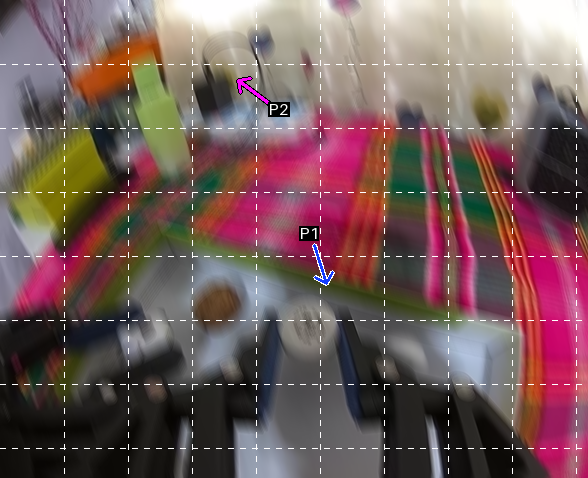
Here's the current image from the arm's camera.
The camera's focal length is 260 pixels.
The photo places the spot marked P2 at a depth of 42.4 cm.
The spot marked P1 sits 12.8 cm from the camera.
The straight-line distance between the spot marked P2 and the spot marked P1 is 46.6 cm.
